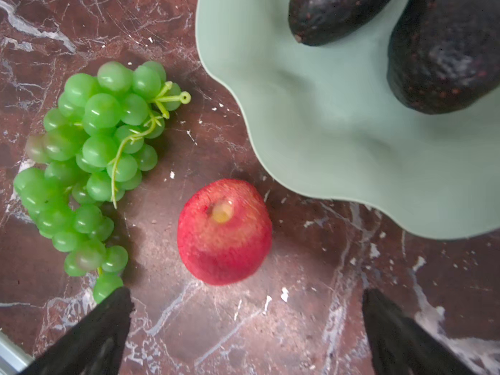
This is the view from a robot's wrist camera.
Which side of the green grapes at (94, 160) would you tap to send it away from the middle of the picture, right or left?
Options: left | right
right
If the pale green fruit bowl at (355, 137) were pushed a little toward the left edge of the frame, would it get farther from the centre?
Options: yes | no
no
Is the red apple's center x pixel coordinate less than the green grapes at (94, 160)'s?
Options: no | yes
no
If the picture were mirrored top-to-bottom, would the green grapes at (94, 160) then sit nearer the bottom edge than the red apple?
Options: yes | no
yes
